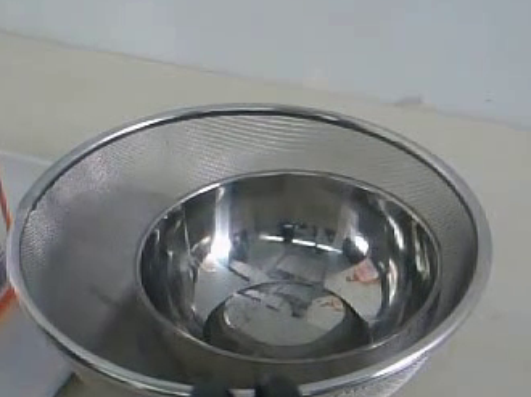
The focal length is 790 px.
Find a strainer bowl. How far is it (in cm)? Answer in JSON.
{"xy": [92, 240], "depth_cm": 41.1}
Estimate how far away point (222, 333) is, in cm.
39.7
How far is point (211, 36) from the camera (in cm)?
65.7
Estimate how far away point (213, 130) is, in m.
0.452
